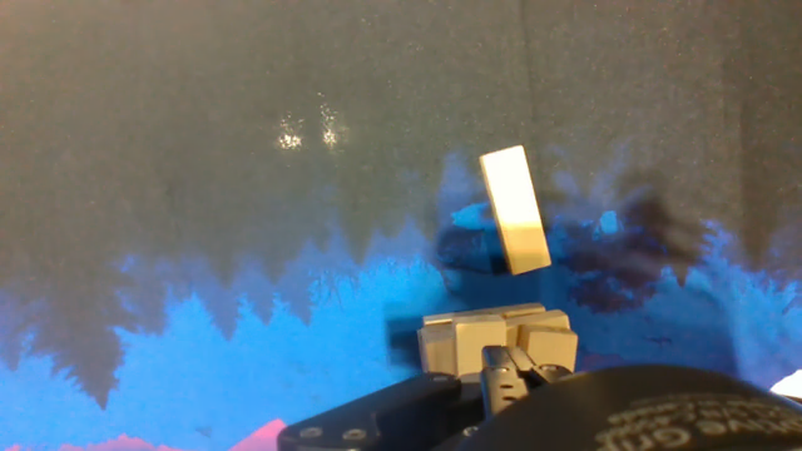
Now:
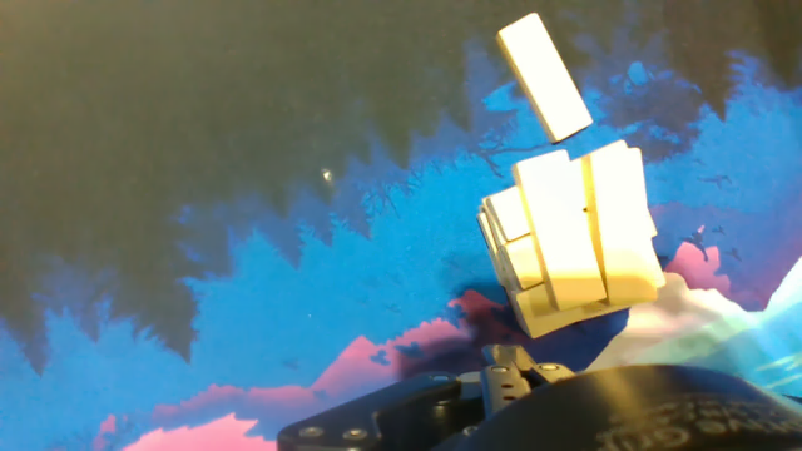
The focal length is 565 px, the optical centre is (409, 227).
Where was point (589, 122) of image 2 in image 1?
[548, 263]
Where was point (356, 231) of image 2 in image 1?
[296, 315]
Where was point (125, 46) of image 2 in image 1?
[98, 81]
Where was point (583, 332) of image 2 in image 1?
out of view
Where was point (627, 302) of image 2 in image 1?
out of view
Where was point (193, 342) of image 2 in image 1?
[112, 390]
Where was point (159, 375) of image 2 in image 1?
[71, 414]
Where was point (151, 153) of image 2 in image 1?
[103, 195]
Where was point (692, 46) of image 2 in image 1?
[669, 207]
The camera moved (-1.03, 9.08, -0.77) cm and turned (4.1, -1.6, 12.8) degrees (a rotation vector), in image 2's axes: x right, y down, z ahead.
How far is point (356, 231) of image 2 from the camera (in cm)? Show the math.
In image 1: (296, 315)
Lens distortion: small
Without the rotation = (296, 315) rotated by (-4.1, 1.6, -12.8) degrees = (338, 378)
Parallax in y = 378 - 231 = 147 px
Pixels from centre = 378 - 227 = 151 px
Depth = (focal length × move down - pixels from centre × move ahead) / parallax = (565 × 9.08 - 151 × (-0.77)) / 147 = (5130.2 - (-116.27)) / 147 = 5246.47 / 147 = 35.7 cm
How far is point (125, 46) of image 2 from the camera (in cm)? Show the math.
In image 1: (98, 81)
Lens distortion: small
Without the rotation = (98, 81) rotated by (-4.1, 1.6, -12.8) degrees = (102, 193)
Parallax in y = 193 - 46 = 147 px
Pixels from centre = 193 - 227 = -34 px
Depth = (focal length × move down - pixels from centre × move ahead) / parallax = (565 × 9.08 - (-34) × (-0.77)) / 147 = (5130.2 - 26.18) / 147 = 5104.02 / 147 = 34.7 cm
